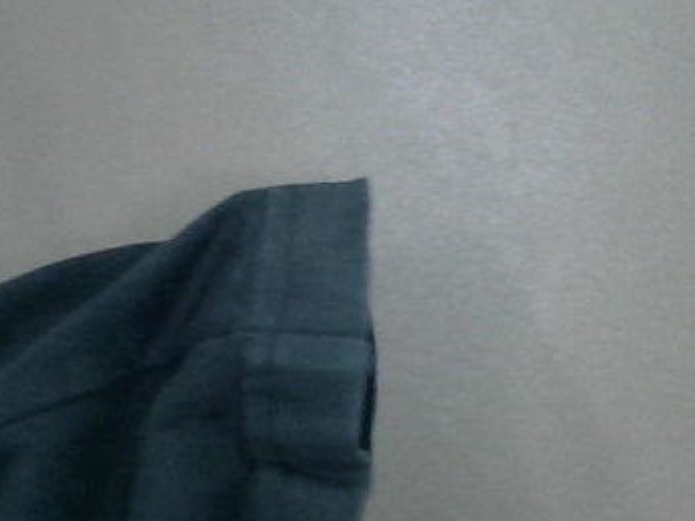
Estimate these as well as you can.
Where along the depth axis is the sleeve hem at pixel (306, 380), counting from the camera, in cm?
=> Roughly 20 centimetres.
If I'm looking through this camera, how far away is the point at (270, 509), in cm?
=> Approximately 19 centimetres.
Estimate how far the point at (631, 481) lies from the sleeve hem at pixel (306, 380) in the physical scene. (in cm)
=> Just about 7 centimetres.
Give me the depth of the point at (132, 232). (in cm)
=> It's about 21 centimetres away.
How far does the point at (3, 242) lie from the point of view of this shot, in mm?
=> It's about 210 millimetres away.
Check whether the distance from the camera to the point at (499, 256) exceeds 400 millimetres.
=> no
